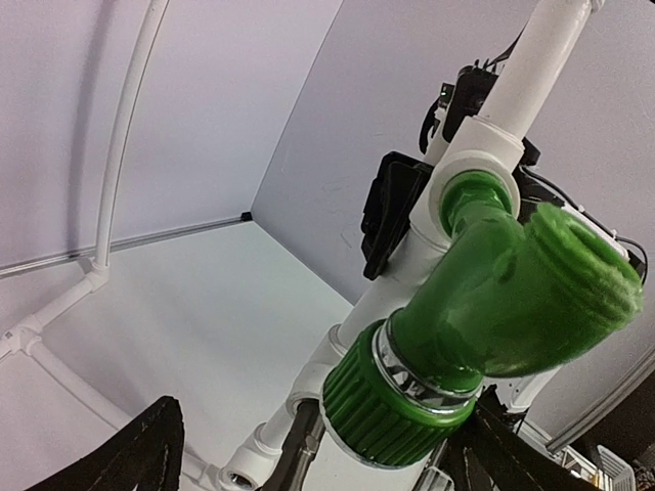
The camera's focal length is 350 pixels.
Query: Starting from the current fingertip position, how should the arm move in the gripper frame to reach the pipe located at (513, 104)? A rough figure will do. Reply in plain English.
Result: I'd say 3 inches to the right, 3 inches up and 3 inches forward.
